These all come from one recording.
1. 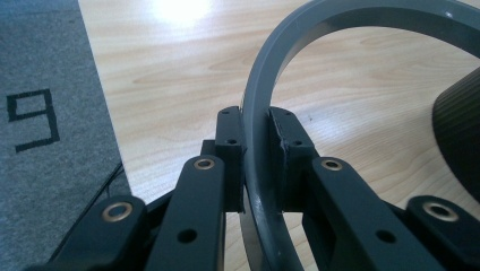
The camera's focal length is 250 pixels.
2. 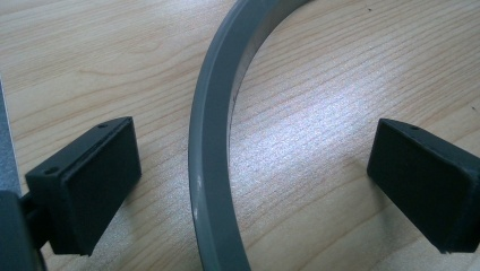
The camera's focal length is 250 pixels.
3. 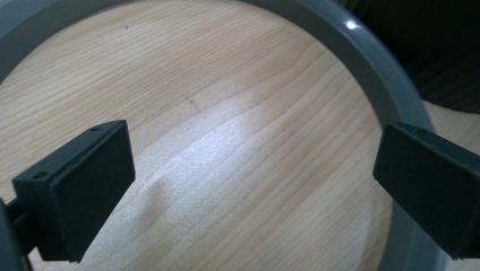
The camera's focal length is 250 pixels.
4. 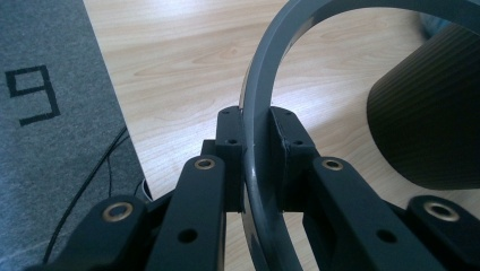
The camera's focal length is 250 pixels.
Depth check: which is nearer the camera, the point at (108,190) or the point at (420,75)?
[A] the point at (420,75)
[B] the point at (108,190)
A
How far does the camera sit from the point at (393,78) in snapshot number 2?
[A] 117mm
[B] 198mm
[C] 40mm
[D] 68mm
A
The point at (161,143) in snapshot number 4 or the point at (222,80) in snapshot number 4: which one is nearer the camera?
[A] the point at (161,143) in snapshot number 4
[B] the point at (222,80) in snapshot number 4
A
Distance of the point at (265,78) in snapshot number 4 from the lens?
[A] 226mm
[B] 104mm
B
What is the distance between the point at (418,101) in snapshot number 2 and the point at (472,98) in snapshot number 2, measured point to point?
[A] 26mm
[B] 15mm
A
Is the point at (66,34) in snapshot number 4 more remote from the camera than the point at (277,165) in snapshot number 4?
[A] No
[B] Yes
B
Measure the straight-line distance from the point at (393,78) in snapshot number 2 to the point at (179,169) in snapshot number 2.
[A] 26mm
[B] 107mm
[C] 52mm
B
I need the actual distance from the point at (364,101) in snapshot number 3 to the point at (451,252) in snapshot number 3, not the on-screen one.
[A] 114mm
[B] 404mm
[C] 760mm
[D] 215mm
A
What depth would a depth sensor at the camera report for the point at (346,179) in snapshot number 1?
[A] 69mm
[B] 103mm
A
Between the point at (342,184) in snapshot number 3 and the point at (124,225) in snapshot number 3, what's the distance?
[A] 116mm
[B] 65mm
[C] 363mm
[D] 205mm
A
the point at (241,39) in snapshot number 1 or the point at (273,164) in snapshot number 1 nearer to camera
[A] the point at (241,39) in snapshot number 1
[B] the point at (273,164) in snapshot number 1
B
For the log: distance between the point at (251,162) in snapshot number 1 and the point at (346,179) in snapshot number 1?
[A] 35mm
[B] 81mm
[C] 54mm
A
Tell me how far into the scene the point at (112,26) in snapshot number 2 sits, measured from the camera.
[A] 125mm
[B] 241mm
A
